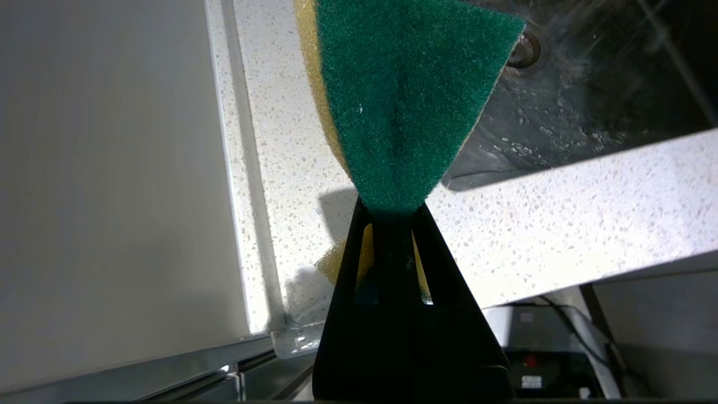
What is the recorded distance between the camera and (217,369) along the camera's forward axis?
274 millimetres

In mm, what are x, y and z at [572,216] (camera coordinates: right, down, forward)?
(177, 9, 301)

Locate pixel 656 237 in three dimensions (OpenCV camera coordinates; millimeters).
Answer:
(240, 26, 292)

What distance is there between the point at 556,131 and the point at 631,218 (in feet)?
0.989

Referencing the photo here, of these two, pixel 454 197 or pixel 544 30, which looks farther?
pixel 544 30

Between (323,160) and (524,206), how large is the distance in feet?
0.578

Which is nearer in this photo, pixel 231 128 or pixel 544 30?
pixel 231 128

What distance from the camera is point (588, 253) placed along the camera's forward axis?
29.0 cm

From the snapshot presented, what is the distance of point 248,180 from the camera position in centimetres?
27.9

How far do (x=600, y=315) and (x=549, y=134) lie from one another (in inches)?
27.88

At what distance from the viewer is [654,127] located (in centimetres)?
55.1

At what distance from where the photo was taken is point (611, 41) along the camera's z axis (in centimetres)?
59.7

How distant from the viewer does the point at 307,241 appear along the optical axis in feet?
1.006

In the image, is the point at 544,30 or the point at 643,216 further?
the point at 544,30

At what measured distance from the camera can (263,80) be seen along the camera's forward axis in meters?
0.349

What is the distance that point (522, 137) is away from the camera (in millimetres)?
561

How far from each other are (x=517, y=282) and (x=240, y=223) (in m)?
0.216
